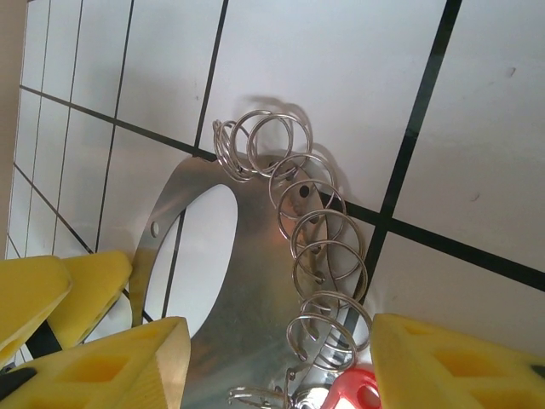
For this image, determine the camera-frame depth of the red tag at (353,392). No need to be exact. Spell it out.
four inches
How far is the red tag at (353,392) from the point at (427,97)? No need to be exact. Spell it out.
four inches
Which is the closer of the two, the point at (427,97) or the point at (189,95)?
the point at (427,97)
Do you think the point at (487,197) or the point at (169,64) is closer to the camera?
the point at (487,197)
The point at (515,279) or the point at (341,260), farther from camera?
the point at (341,260)
